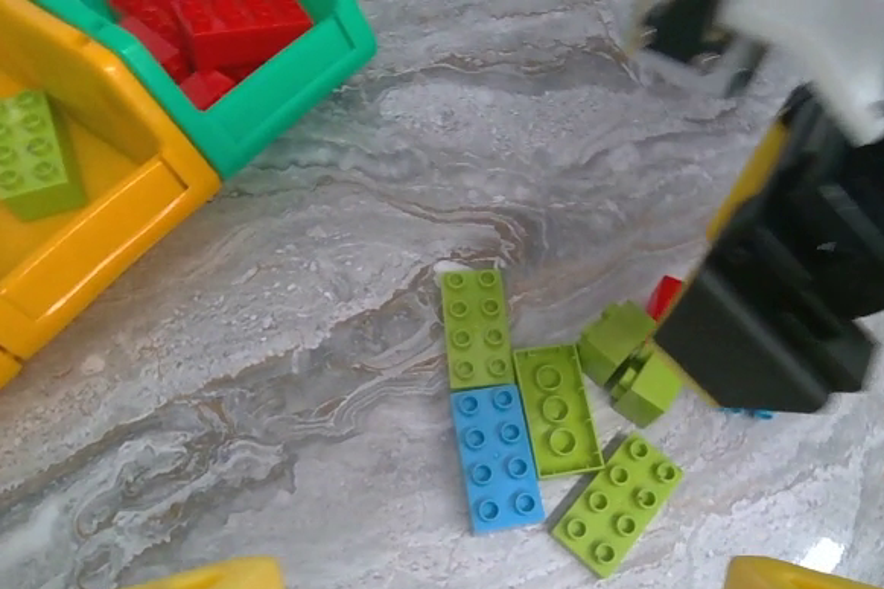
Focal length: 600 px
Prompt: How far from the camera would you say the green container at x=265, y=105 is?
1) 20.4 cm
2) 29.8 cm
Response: 2

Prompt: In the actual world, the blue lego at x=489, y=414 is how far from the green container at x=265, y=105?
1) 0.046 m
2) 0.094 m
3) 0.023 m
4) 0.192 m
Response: 4

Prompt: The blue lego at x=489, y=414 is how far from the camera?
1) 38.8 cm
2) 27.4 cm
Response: 2

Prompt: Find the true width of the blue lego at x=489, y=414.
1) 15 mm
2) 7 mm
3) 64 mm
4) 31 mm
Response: 4

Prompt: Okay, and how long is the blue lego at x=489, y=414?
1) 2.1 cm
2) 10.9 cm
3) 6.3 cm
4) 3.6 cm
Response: 3

